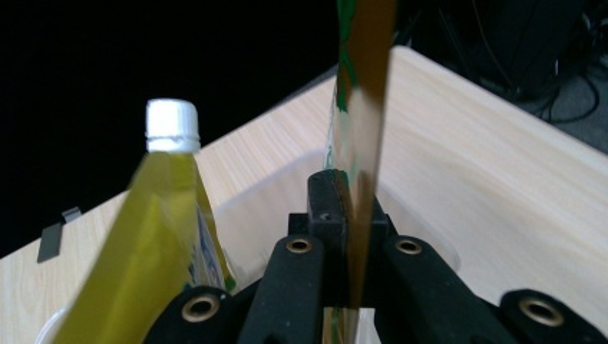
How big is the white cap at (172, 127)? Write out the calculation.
Physical size ≈ 2.2 cm
Endpoints: (172, 99), (172, 152)
Size in pixels = 152 − 99 = 53 px
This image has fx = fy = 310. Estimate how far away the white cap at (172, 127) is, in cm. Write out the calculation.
Depth = focal length × physical size / size in pixels = 310 × 2.2 / 53 = 12.9 cm
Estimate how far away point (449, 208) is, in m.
0.290
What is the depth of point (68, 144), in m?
0.714
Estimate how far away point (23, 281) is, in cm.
32.1
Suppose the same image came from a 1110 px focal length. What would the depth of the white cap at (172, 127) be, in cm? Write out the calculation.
Depth = focal length × physical size / size in pixels = 1110 × 2.2 / 53 = 46.1 cm
